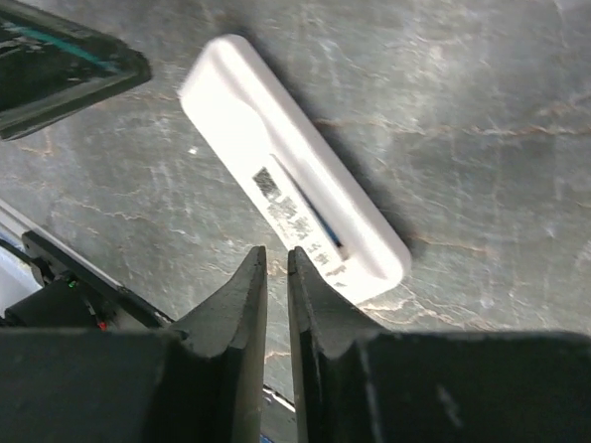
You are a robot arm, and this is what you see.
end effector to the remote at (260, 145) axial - 0.054 metres.
